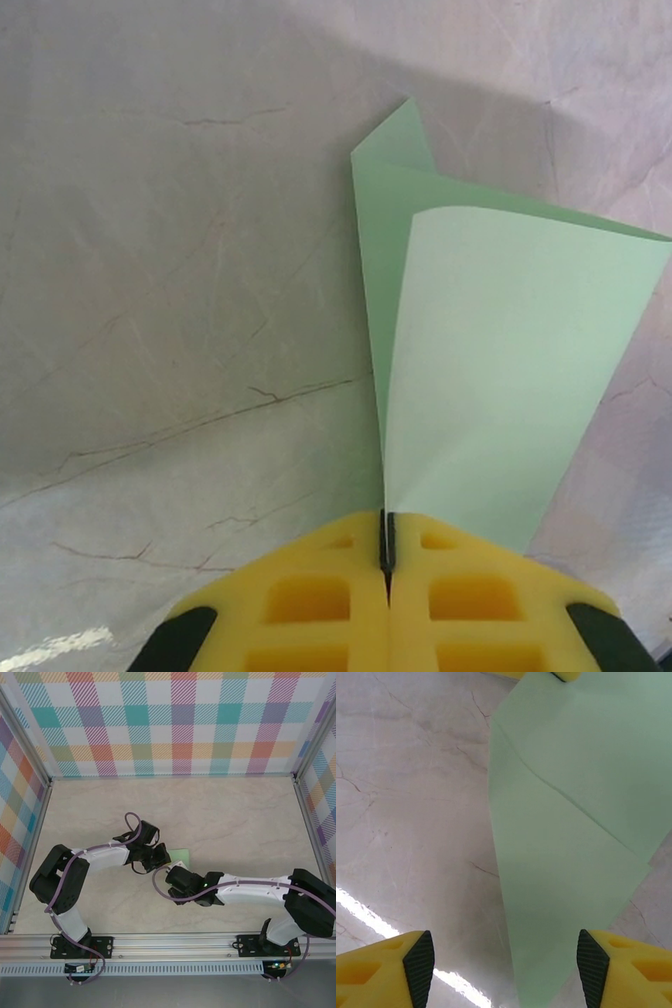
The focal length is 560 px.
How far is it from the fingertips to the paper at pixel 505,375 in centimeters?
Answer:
4.7 centimeters
